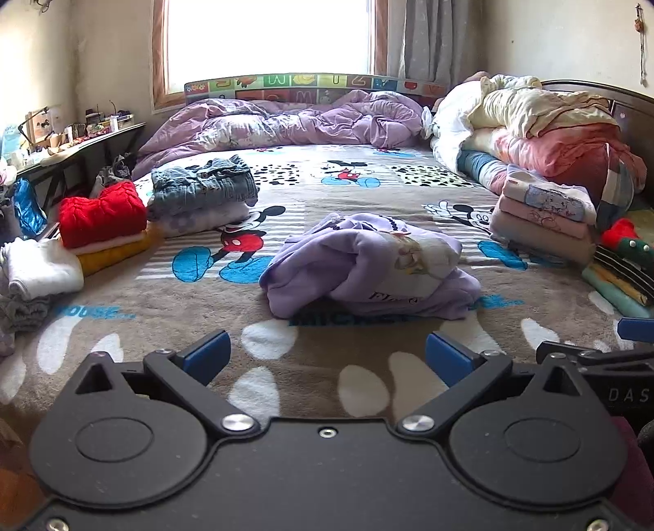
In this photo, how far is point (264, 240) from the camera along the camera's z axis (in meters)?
0.585

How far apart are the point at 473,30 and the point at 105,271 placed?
2.367 metres

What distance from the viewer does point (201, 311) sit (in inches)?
15.80

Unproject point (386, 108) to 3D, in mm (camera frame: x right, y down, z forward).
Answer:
(324, -876, 1540)

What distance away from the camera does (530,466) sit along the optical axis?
0.129ft

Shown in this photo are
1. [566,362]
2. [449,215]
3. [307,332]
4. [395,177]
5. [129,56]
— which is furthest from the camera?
[129,56]

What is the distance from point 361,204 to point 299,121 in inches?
39.19

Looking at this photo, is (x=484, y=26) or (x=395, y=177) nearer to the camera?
(x=395, y=177)

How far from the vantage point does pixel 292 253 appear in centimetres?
39.4

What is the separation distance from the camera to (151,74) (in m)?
1.480

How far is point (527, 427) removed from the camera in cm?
5.1

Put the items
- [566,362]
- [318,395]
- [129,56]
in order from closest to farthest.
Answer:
[566,362]
[318,395]
[129,56]

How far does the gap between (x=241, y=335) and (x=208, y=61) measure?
1.980 metres

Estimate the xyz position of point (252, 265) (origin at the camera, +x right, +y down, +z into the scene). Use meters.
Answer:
(-0.129, 0.003, 0.504)

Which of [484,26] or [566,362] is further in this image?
[484,26]

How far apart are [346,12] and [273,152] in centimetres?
122.3

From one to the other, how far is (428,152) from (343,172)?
66.1 cm

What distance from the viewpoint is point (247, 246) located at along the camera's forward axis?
56.6 centimetres

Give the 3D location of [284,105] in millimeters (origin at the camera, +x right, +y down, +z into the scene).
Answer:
(-270, -959, 1664)

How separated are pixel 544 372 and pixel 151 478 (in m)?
0.105

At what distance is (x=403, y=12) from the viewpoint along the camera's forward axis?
140.7 cm

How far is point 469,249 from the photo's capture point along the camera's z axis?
0.574 metres
